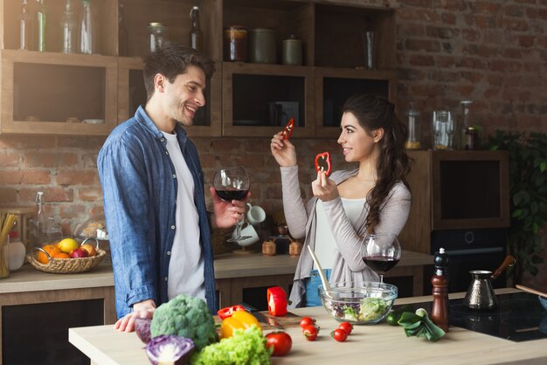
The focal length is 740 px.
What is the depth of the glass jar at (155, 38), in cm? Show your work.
Edge pixels: (152, 21), (154, 51)
Real size ≈ 15.8 cm
Apparent size = √((154 - 152)² + (51 - 21)²) = 30 px
Distance from the camera = focal length · real size / apparent size = 740 · 15.8 / 30 = 389.7 cm
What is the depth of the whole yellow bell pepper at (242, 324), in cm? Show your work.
Edge pixels: (220, 334), (259, 323)
Real size ≈ 11.1 cm
Apparent size = √((259 - 220)² + (334 - 323)²) = 41 px
Distance from the camera = focal length · real size / apparent size = 740 · 11.1 / 41 = 200.3 cm
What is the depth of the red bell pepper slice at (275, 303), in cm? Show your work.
Edge pixels: (275, 285), (278, 316)
Real size ≈ 10.1 cm
Apparent size = √((278 - 275)² + (316 - 285)²) = 31 px
Distance from the camera = focal length · real size / apparent size = 740 · 10.1 / 31 = 241.1 cm
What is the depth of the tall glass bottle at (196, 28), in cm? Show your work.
Edge pixels: (196, 5), (196, 49)
Real size ≈ 25.4 cm
Apparent size = 49 - 5 = 44 px
Distance from the camera = focal length · real size / apparent size = 740 · 25.4 / 44 = 427.2 cm
